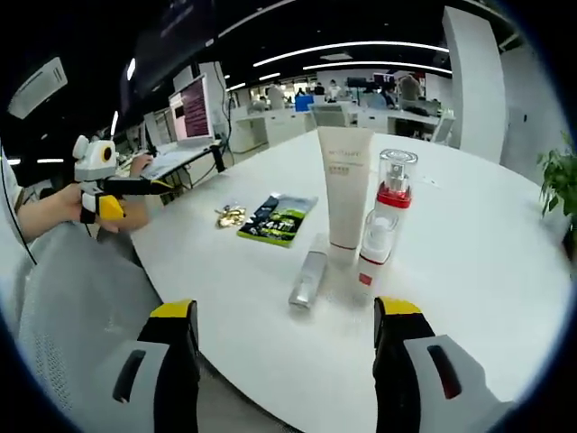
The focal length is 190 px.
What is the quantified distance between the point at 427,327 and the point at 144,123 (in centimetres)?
173.3

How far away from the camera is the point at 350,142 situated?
17.6 cm

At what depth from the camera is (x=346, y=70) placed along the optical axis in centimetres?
462.7

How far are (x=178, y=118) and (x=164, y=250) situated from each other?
593mm

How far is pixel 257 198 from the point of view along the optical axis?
0.482 metres

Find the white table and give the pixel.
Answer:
[468, 216]

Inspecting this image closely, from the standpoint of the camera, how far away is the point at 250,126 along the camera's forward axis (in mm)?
3621

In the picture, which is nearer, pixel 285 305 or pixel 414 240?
pixel 285 305

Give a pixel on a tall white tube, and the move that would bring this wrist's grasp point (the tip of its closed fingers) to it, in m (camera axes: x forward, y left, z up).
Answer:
(345, 185), offset (0.075, -0.056, 0.091)

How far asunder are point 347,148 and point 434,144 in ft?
3.107

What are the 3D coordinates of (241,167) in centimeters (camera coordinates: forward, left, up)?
(71.7, 17.1, 19.7)

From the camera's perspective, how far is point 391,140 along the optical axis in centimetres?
79.2

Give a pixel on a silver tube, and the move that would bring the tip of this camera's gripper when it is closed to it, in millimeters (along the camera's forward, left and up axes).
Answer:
(308,280), offset (95, -18, -21)

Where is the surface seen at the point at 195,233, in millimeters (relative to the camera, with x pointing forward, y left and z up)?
(397, 203, -35)

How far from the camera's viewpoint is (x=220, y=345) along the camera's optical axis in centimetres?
18.9

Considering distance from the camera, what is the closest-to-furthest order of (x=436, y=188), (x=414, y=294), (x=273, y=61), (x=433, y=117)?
(x=414, y=294) < (x=436, y=188) < (x=433, y=117) < (x=273, y=61)

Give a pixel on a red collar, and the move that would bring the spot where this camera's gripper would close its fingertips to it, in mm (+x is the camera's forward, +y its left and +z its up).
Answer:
(389, 200), offset (39, -91, 72)

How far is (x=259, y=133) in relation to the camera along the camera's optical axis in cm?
383.9

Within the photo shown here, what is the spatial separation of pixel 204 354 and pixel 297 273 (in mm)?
175

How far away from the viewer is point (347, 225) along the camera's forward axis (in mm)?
228

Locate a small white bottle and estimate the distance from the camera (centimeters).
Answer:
(374, 248), 15.8 centimeters

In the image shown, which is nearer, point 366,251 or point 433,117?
point 366,251
